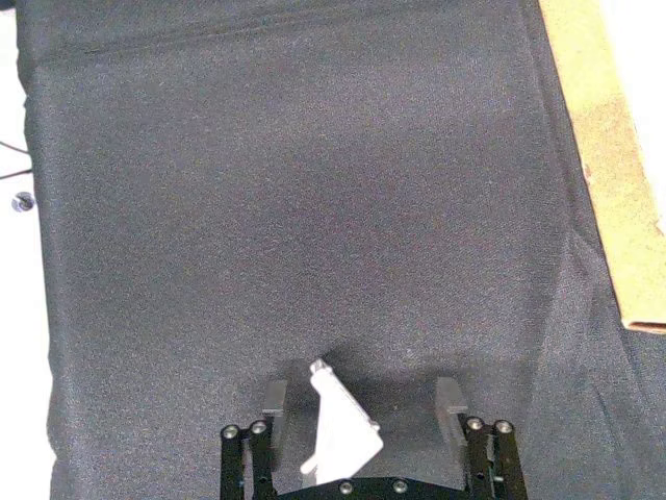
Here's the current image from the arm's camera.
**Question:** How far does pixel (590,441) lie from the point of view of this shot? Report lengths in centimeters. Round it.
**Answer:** roughly 20 centimeters

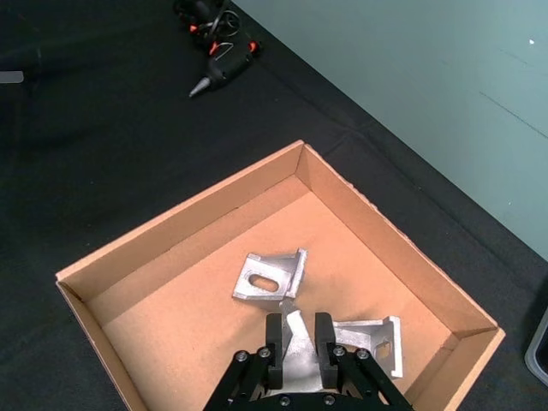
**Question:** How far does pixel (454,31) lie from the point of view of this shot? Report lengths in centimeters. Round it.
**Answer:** roughly 51 centimeters

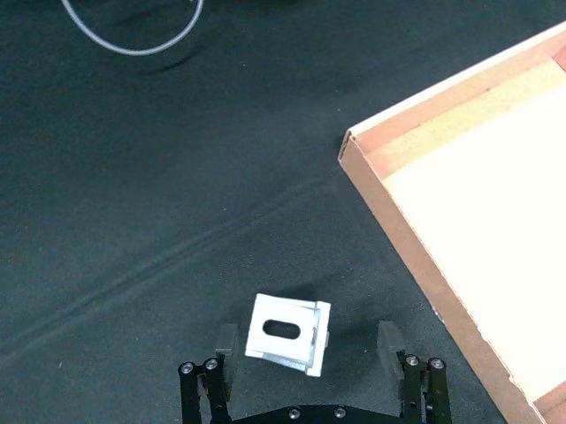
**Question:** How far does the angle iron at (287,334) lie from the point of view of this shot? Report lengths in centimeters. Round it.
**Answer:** roughly 21 centimeters

